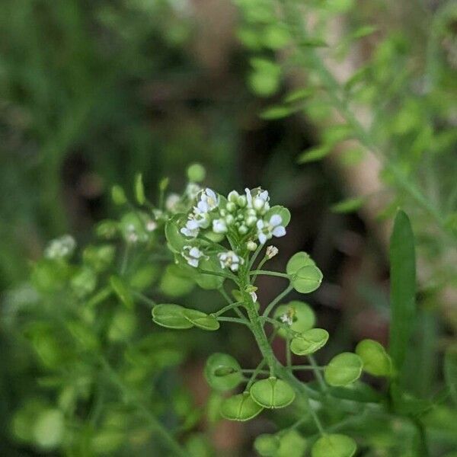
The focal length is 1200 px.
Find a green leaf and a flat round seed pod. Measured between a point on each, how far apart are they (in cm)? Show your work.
Green leaf: pixel (401, 287), depth ≈ 9.2 cm
Flat round seed pod: pixel (272, 393), depth ≈ 8.1 cm
Gap in the image plane ≈ 1.2 cm
Depth gap = 9.2 - 8.1 = 1.1 cm
Straight-line distance = √(gap in the image plane² + depth gap²) = √(1.2² + 1.1²) = 1.6 cm
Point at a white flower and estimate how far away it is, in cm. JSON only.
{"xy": [61, 247], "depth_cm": 10.5}
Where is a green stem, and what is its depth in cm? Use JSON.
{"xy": [270, 273], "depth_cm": 8.2}
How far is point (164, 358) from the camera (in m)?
0.106
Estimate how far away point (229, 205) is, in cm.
8.0
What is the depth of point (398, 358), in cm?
9.3
